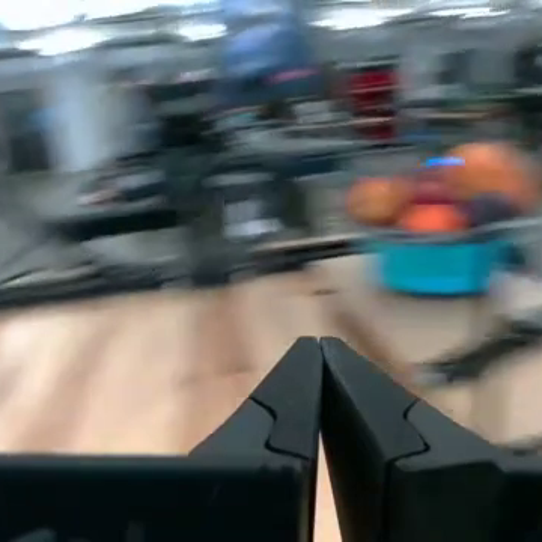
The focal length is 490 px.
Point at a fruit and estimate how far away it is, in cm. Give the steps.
Pixel: (428, 219)
Endpoints: (401, 219), (465, 219)
Size in pixels = 465 - 401 = 64 px
True size ≈ 6.3 cm
Depth = focal length × true size / size in pixels = 490 × 6.3 / 64 = 48.2 cm
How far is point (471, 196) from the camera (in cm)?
49.9
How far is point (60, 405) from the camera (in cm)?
46.1
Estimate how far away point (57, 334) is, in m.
0.622
